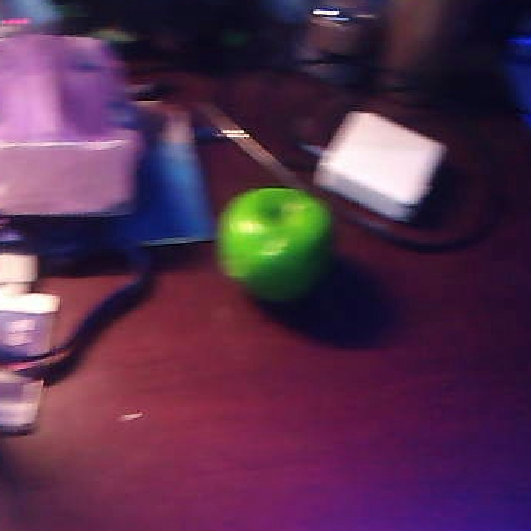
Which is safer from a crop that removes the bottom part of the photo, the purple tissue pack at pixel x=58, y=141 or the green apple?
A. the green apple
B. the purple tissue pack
B

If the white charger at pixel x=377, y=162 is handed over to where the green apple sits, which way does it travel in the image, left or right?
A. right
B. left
B

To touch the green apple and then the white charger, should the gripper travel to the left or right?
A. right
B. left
A

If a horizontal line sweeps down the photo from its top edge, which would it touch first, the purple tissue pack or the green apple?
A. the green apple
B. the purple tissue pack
B

